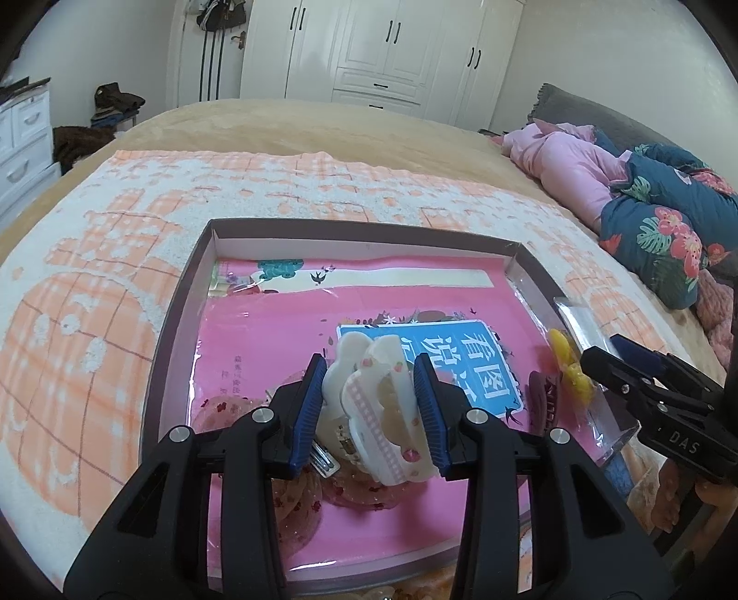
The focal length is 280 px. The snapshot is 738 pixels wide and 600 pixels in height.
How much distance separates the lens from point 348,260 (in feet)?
0.78

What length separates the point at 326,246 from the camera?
22.9 centimetres

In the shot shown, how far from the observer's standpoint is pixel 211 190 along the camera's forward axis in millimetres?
292

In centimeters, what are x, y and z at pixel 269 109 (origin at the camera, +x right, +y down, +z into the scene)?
(-36.2, -67.3, 83.5)

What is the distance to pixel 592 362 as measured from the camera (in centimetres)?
12.9

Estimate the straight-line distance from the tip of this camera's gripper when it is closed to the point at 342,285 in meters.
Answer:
0.10

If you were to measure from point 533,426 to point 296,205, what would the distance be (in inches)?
12.00

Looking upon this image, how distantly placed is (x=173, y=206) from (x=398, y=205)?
27.0 centimetres

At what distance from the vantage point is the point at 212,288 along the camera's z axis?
18.8 cm

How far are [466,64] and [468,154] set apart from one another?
6.572 ft

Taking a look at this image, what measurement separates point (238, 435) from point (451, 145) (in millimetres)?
1025

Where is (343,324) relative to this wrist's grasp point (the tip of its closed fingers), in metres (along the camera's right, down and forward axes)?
(-0.017, -0.014, 0.062)

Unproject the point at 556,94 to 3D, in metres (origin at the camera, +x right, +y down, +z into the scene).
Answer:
(1.335, -1.415, 1.306)

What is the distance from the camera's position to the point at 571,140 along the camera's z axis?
2.066 ft

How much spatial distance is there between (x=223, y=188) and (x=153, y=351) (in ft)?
0.77

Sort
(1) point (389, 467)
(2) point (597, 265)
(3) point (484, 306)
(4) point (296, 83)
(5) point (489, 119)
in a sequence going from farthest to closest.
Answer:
(5) point (489, 119)
(4) point (296, 83)
(2) point (597, 265)
(3) point (484, 306)
(1) point (389, 467)

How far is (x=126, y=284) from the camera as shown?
16.6 cm

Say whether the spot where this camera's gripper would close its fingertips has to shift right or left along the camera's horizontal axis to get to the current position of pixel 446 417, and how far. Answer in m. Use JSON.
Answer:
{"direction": "right", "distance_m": 0.024}

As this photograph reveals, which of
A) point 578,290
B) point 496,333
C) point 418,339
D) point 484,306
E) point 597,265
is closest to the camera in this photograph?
point 418,339

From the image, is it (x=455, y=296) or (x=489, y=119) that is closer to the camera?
(x=455, y=296)

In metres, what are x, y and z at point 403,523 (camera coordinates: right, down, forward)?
(0.017, 0.114, 0.106)

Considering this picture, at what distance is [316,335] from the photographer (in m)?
0.18

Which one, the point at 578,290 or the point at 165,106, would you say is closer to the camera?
the point at 578,290

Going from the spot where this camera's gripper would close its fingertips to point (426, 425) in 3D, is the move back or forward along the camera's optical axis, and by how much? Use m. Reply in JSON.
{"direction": "back", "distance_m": 0.044}

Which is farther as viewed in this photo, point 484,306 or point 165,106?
point 165,106

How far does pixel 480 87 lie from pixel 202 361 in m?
2.97

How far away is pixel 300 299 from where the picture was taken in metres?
0.20
